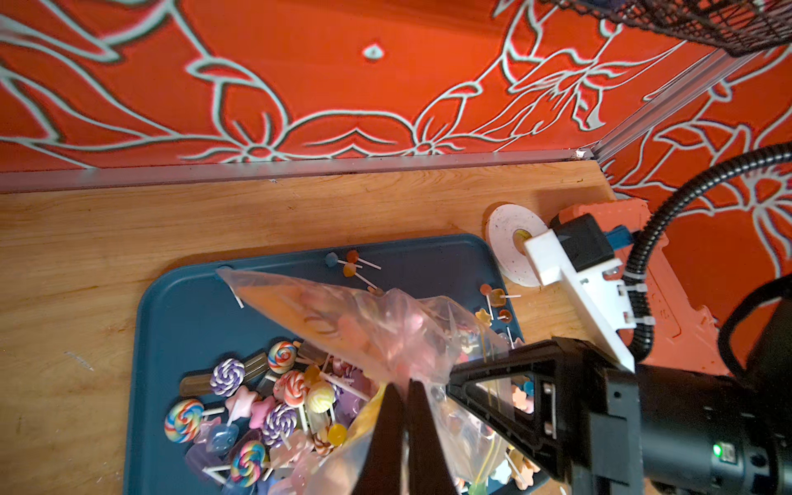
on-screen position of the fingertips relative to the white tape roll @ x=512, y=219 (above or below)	Below
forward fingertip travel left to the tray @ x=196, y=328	0.13 m
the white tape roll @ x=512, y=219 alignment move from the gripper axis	Right by 0.17 m; down by 0.08 m
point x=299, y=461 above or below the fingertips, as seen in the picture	Below
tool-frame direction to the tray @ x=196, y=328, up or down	Down
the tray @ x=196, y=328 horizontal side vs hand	Left
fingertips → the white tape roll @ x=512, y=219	0.38 m
